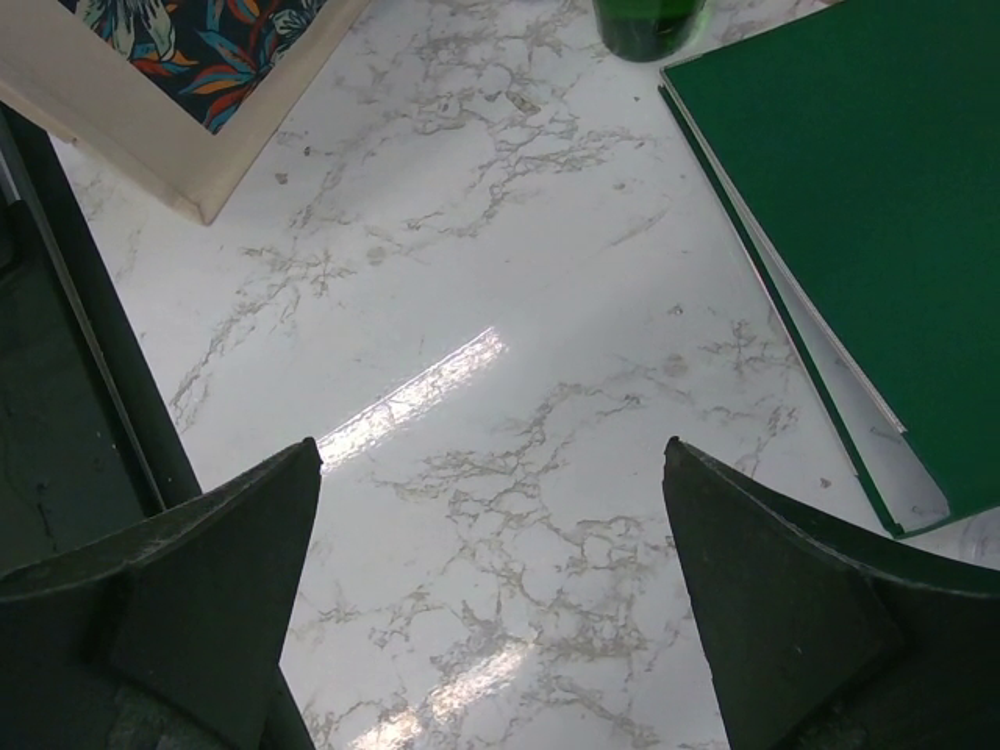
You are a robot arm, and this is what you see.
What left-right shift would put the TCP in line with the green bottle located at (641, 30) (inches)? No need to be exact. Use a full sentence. The off-center distance of the green bottle located at (641, 30) from the gripper centerline is 3 in to the right.
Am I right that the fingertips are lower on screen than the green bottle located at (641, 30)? Yes.
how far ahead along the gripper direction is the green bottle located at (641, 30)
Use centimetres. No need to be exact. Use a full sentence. Along the tool axis, the green bottle located at (641, 30) sits beyond the tool tip by 30 cm.
